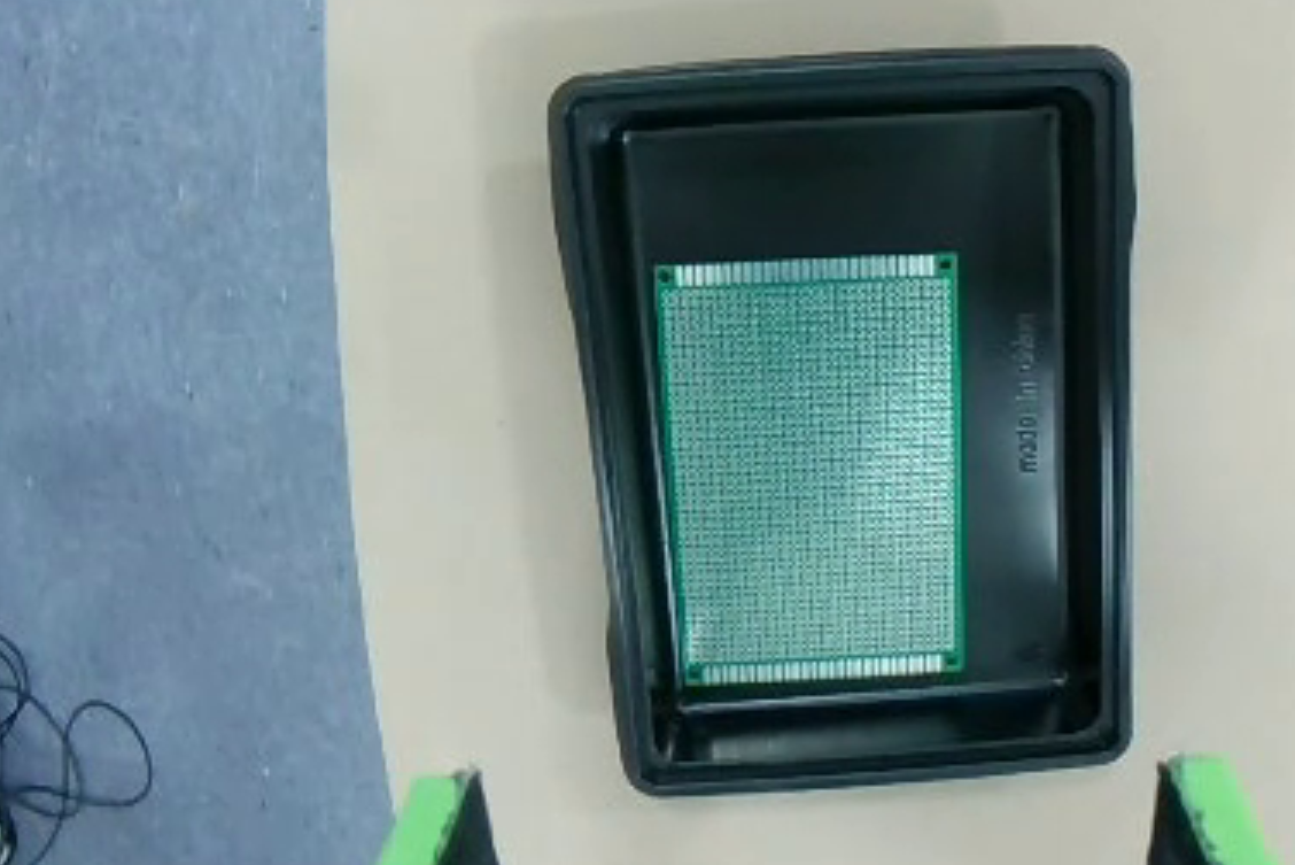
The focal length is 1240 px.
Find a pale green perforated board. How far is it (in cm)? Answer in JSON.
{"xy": [811, 373], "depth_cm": 32.5}
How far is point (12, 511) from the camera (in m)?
1.219
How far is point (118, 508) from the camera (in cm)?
122.0
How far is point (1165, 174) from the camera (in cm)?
32.1
